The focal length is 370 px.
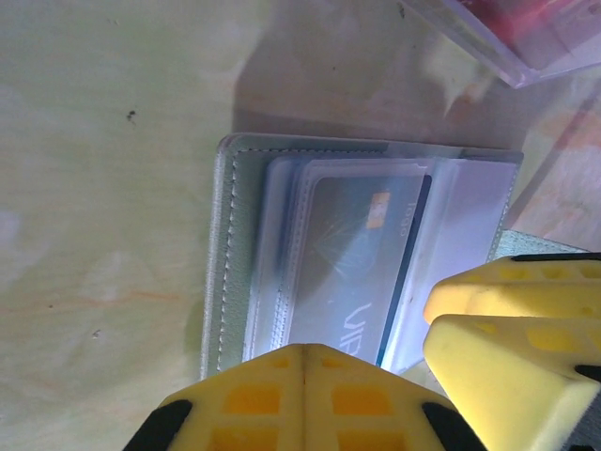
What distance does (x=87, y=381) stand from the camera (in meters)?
0.082

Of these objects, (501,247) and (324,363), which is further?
(501,247)

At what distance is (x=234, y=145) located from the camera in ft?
0.264

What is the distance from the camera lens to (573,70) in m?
0.147

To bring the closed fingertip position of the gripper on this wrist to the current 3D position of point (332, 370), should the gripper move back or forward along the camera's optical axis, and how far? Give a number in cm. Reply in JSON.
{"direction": "back", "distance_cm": 1.9}

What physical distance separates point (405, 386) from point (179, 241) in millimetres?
56

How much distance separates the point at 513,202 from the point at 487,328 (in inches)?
5.10

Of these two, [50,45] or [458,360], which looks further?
[458,360]

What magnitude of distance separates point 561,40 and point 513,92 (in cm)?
3.1

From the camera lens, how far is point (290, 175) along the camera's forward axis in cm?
8.5

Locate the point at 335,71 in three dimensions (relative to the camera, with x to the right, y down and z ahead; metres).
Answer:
(0.009, -0.039, 0.095)

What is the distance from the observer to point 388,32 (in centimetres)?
10.1

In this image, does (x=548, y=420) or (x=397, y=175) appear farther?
(x=397, y=175)

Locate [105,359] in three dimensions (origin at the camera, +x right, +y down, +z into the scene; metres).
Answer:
(-0.044, 0.030, 0.082)

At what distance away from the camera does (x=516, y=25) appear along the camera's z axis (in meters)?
0.116

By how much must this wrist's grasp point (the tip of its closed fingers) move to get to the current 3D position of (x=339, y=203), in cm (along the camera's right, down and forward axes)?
(0.9, -3.5, 0.1)

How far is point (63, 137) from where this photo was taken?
0.063 m

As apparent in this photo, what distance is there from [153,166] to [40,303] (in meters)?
0.034

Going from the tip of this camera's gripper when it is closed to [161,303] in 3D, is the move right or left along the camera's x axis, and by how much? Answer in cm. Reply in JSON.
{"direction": "left", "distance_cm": 3.4}

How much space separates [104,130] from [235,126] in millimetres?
27

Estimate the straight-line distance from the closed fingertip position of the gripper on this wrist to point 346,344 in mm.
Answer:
34

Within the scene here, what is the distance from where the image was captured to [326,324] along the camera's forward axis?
4.41 inches

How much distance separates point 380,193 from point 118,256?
7.0 cm

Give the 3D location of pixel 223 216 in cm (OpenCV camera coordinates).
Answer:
(-1.7, -0.2, 8.3)

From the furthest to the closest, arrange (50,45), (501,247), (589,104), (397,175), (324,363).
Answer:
(589,104), (501,247), (397,175), (324,363), (50,45)

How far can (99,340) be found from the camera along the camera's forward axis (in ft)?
0.263

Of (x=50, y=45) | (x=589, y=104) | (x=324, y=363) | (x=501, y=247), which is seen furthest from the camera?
(x=589, y=104)
